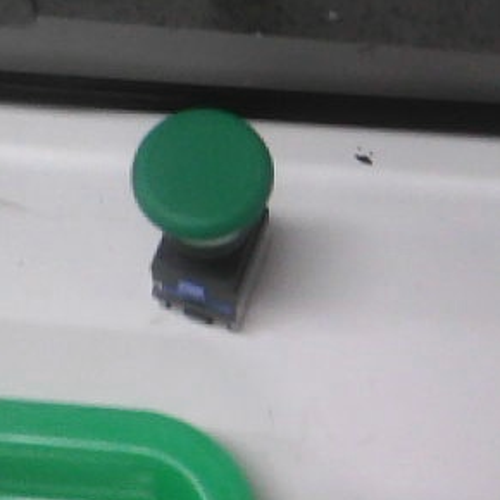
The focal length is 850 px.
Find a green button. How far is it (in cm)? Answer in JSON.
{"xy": [202, 169], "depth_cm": 23.0}
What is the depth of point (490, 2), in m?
0.24
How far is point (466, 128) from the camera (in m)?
0.32
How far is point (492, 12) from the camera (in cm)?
24.8
